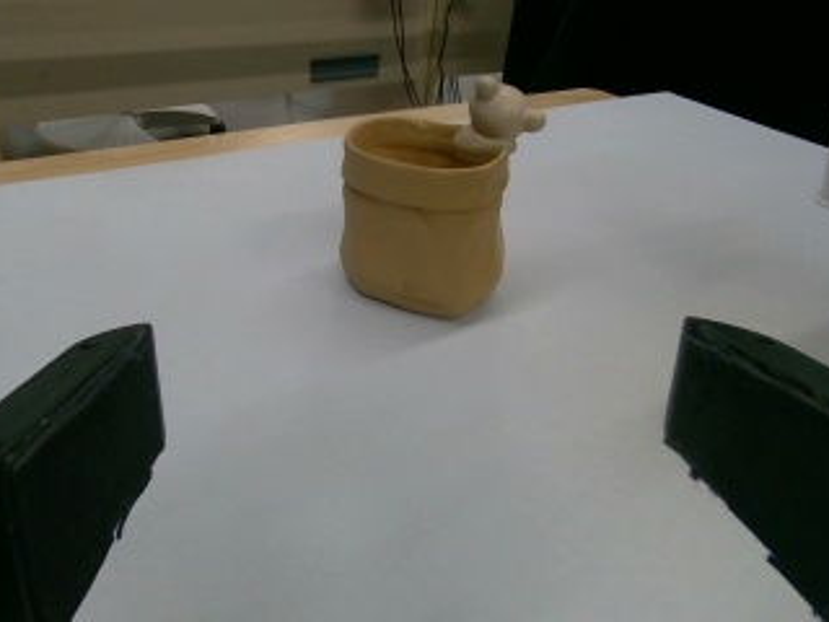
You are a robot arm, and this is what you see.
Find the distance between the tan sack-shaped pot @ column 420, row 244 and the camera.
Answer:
The tan sack-shaped pot @ column 420, row 244 has a depth from the camera of 0.255 metres.
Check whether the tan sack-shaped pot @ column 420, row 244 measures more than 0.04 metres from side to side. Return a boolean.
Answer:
true
